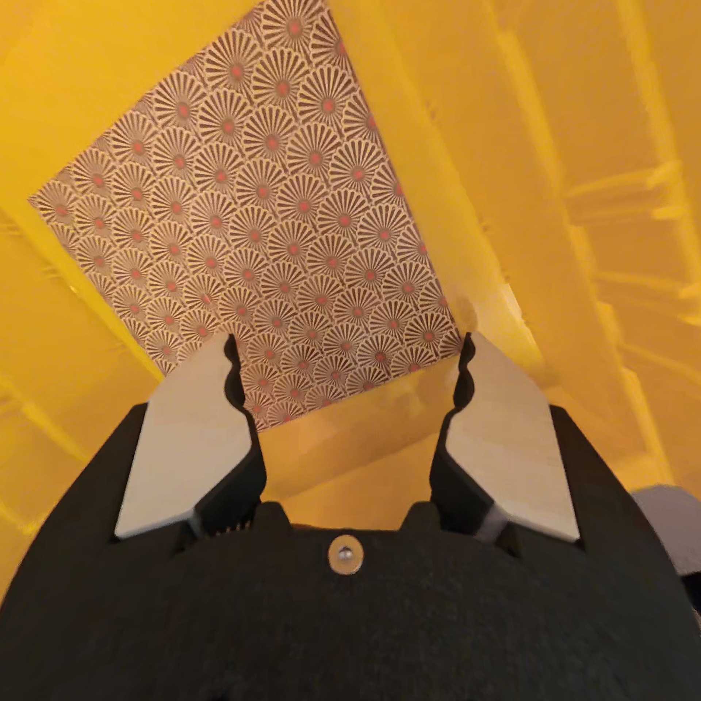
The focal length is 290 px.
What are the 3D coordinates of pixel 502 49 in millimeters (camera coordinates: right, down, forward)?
(35, -70, 68)

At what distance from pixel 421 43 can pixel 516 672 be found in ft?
0.49

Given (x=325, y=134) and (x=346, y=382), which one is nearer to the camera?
(x=325, y=134)

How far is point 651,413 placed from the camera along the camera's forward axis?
0.09m

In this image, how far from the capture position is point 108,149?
4.94 inches

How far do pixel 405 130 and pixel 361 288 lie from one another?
0.207 ft

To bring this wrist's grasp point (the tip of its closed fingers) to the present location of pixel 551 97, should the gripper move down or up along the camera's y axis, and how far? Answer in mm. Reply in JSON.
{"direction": "up", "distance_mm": 45}

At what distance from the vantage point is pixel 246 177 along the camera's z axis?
124mm

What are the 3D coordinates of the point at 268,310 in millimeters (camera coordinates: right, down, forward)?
(-40, -20, 145)

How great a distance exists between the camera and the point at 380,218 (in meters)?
0.13

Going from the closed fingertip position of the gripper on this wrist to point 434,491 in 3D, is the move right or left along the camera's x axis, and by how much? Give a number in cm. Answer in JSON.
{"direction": "right", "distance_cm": 2.3}

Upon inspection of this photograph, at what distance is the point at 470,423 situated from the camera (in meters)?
0.08

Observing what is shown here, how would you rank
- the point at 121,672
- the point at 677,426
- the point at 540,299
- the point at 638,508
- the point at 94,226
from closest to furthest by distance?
the point at 121,672
the point at 638,508
the point at 677,426
the point at 540,299
the point at 94,226

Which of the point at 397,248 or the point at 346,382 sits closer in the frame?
the point at 397,248

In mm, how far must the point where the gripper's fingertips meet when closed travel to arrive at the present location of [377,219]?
51

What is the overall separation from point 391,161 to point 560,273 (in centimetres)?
7.6

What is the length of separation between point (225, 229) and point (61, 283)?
90 millimetres

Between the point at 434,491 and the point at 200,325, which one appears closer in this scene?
the point at 434,491

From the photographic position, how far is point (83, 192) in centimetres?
13.3

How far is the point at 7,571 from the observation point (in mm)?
96

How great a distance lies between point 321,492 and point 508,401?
133 millimetres

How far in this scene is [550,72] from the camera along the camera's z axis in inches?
2.39

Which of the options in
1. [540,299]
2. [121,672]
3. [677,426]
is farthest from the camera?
[540,299]

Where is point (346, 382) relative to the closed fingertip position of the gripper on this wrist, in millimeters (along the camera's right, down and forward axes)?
(-1, 27, 12)

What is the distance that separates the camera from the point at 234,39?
10.8cm

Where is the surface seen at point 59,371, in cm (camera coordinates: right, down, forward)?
(-12.9, 0.9, 13.0)

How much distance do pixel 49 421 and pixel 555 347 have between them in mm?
212
